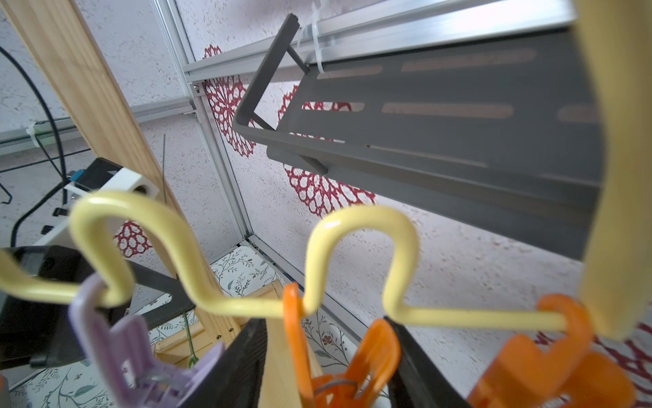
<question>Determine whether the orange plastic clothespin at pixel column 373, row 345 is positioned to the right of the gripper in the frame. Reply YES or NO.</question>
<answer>YES</answer>
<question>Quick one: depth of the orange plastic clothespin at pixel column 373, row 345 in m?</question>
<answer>0.084</answer>
